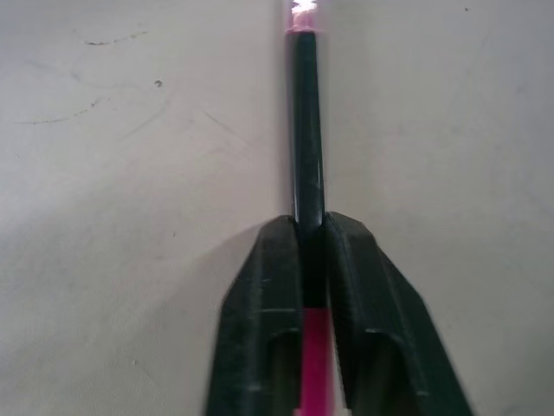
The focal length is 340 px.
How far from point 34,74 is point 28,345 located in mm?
77

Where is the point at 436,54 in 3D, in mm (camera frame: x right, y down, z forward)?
(50, -49, 104)

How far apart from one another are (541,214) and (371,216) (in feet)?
0.17

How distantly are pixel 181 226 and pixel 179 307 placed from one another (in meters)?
0.02

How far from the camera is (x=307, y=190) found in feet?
0.32

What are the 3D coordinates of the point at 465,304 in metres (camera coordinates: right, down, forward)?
(0.050, 0.025, 0.089)

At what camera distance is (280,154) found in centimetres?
9.8

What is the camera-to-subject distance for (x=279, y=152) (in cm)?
9.8

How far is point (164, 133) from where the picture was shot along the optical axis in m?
0.10

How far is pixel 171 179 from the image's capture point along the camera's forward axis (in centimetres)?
9.8

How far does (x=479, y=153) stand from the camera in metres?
0.10

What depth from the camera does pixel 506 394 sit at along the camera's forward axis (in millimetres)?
83

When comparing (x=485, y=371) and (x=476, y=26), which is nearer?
(x=485, y=371)

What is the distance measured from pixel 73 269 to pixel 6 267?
18mm

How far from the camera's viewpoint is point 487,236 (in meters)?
0.09

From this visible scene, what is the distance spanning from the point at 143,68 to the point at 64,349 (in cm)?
8.2

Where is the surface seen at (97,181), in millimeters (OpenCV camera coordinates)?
(-51, -8, 97)

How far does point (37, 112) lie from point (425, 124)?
0.374 feet

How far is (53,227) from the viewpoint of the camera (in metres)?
0.09
